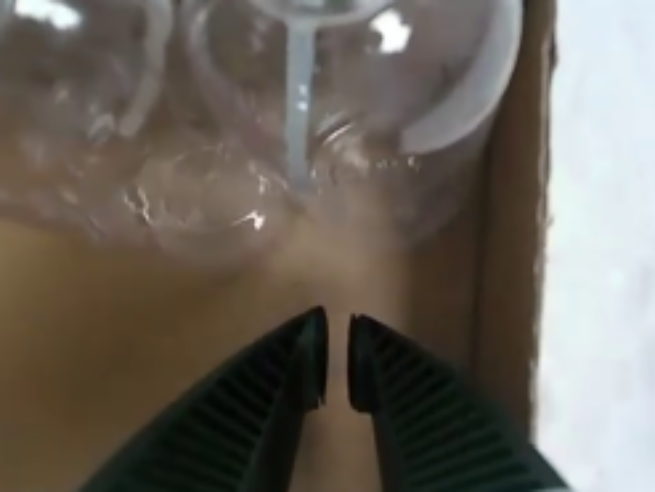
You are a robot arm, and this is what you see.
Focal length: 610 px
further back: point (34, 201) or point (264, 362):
point (34, 201)
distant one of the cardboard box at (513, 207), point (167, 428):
the cardboard box at (513, 207)
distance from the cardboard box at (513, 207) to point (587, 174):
4.1 cm
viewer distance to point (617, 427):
14.4 cm
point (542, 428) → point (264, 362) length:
7.3 cm
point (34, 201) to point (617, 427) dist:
16.1 cm
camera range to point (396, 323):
15.5 cm
